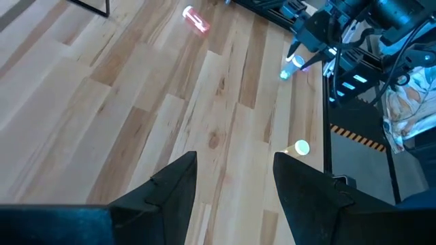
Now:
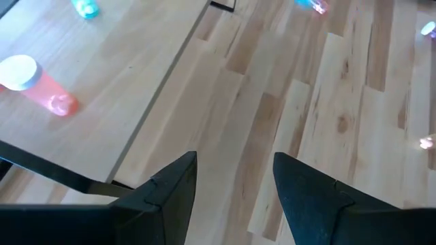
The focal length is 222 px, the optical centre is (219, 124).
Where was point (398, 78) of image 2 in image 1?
[266, 97]
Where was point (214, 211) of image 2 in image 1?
out of view
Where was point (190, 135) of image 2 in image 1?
[29, 156]
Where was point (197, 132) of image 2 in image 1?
[40, 152]
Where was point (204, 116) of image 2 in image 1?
[53, 132]
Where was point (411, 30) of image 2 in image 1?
[278, 56]
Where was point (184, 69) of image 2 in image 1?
[32, 75]
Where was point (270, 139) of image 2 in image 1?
[134, 158]
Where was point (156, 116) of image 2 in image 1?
out of view
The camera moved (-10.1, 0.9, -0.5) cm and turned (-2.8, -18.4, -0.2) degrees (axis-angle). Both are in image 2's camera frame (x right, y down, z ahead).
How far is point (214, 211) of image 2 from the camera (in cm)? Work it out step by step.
Match in image 1: out of view, so can't triangulate
Depth ≈ 32.3 cm
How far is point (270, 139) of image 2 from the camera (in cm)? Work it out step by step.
Match in image 1: (134, 158)
Lens distortion: small
Corrected for the turn = (134, 158) rotated by (2.8, 18.4, 0.2) degrees = (209, 145)
Shift in x = 209 − 270 = -61 px
Pixels from centre = 209 − 219 = -10 px
Depth = (focal length × move right − pixels from centre × move ahead) / shift = (222 × (-10.1) − (-10) × (-0.5)) / (-61) = (-2242.2 − 5) / (-61) = -2247.2 / (-61) = 36.8 cm
